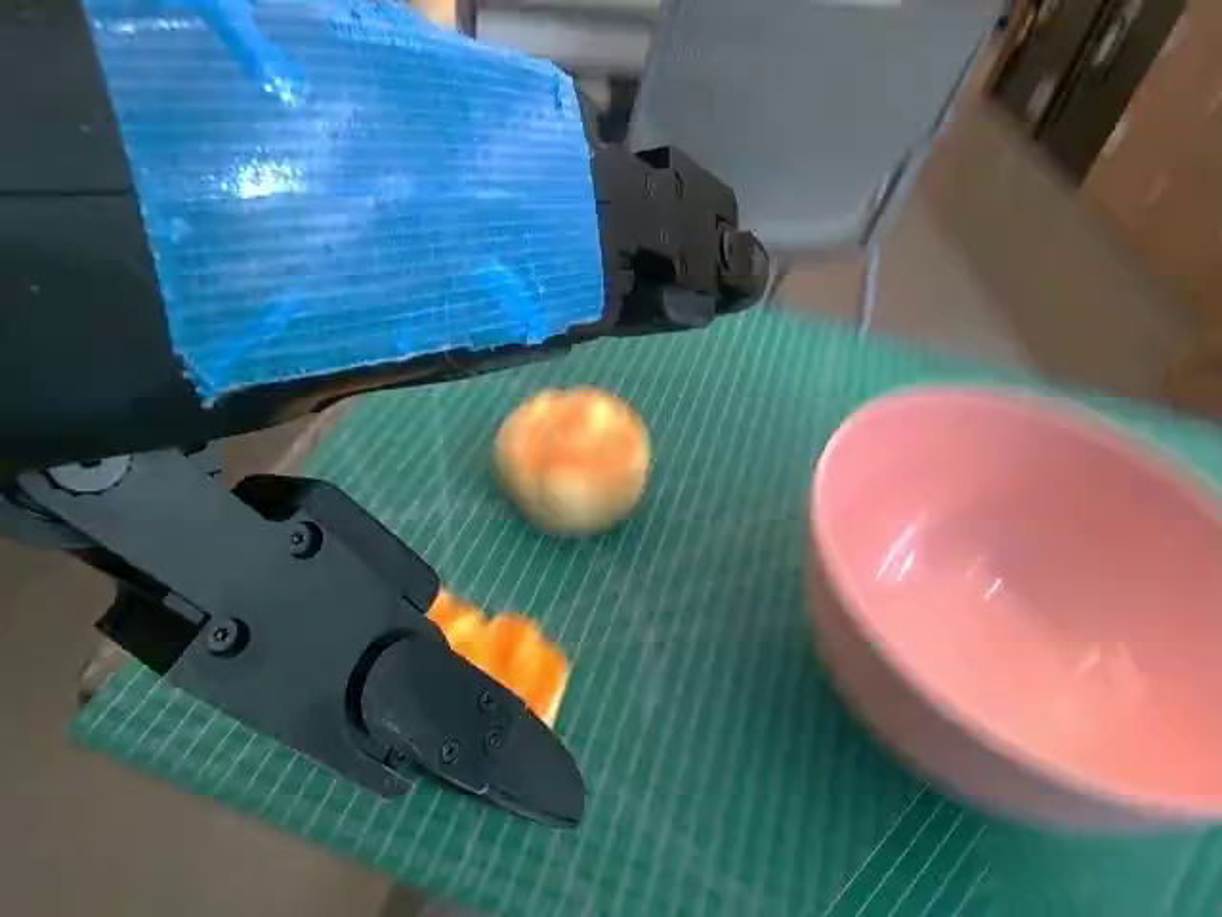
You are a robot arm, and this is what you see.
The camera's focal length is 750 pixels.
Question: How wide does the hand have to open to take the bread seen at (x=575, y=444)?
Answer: 78 mm

